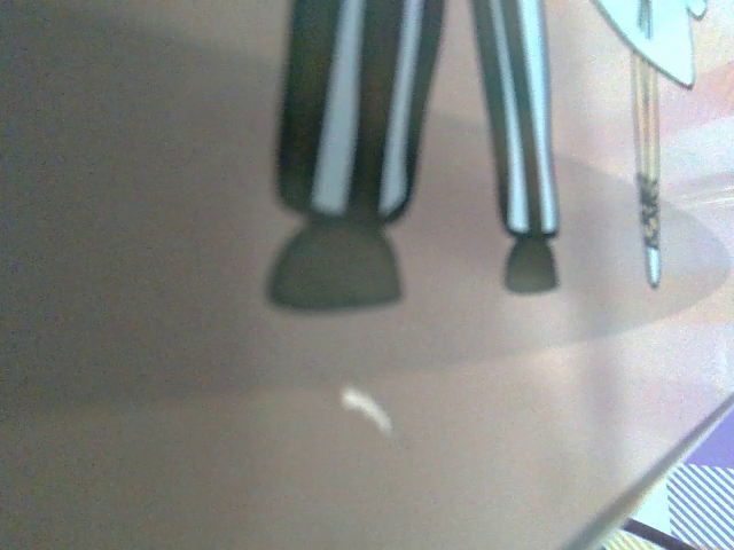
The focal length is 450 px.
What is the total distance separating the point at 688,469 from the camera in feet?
1.808

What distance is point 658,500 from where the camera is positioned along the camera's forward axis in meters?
0.552

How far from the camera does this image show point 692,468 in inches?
21.67
